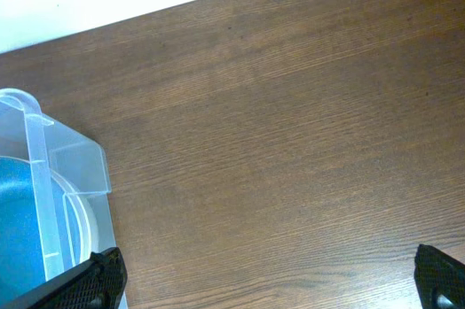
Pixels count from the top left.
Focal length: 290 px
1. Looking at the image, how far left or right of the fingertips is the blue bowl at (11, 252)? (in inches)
left by 11.8in
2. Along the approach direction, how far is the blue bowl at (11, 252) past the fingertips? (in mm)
187mm
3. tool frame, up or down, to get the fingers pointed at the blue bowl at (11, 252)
down
